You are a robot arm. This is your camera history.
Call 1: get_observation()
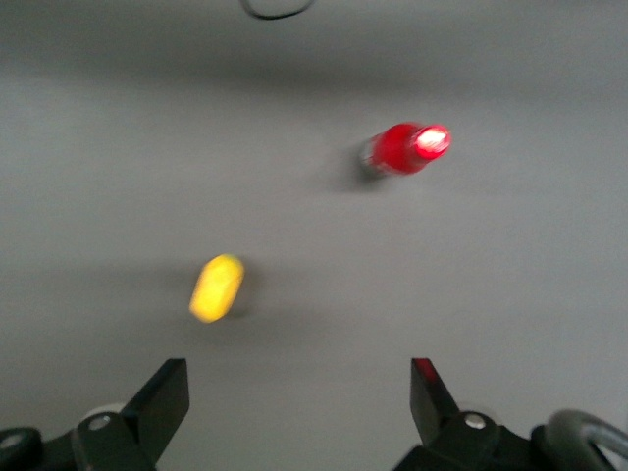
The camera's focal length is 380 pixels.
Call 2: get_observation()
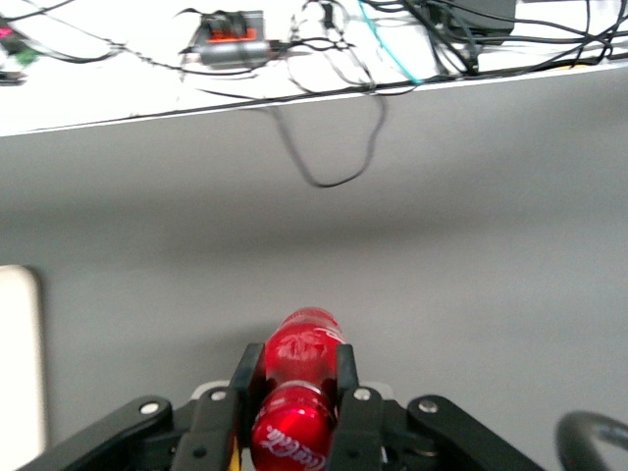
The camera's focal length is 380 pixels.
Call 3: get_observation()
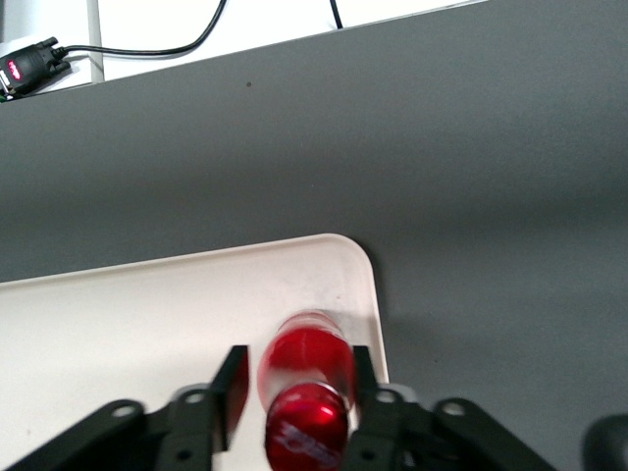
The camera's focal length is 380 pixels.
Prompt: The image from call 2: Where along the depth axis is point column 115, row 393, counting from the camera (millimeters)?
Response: 484

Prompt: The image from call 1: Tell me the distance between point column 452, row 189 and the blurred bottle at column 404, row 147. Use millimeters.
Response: 197

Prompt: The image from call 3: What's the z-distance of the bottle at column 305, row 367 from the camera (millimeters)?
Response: 139

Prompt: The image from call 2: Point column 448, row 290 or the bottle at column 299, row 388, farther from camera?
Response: point column 448, row 290

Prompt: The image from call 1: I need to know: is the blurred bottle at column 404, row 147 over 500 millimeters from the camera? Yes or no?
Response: no

